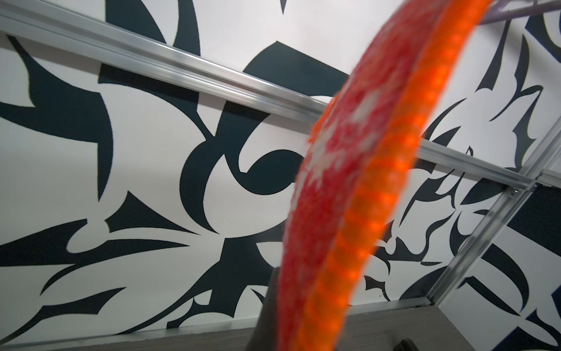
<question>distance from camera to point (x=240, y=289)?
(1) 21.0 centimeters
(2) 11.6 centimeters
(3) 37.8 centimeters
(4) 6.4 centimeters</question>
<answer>3</answer>
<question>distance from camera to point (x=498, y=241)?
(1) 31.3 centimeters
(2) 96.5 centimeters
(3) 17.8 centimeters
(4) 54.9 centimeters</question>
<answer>4</answer>
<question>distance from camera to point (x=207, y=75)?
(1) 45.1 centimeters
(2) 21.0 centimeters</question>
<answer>2</answer>
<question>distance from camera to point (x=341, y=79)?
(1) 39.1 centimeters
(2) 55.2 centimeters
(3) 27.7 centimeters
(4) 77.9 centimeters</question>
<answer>3</answer>
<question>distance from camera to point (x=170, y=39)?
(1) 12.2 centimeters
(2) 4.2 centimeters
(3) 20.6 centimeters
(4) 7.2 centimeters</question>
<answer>3</answer>
